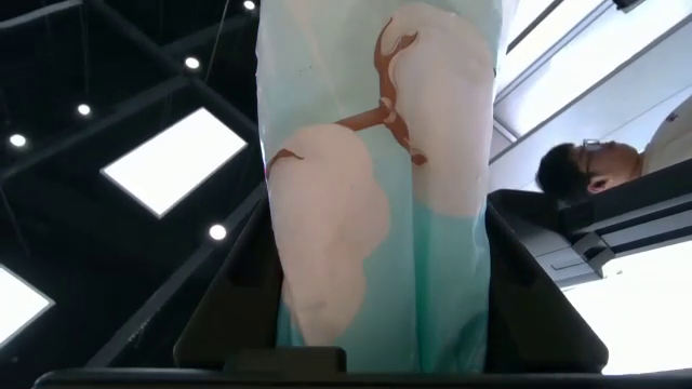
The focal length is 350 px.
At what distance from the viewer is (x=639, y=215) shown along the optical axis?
21.7cm

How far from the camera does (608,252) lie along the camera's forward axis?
0.243 m

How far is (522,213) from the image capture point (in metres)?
0.246

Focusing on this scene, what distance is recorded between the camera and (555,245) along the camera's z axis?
0.247 meters

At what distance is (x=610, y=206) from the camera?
0.746 ft

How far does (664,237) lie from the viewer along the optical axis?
223mm

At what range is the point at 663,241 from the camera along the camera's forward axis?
225mm

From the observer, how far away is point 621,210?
221 mm
